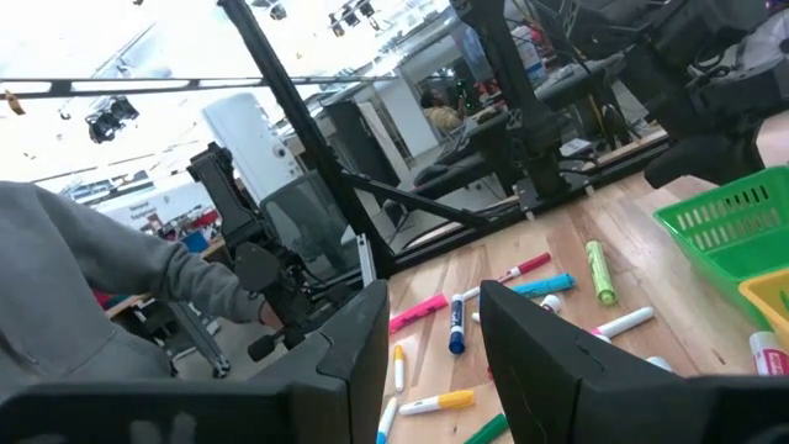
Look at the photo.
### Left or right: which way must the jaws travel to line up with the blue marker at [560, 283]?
Right, as far as I can tell.

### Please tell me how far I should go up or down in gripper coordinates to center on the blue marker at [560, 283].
The gripper should go 168 mm down.

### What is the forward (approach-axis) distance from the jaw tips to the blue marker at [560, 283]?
312 mm forward.

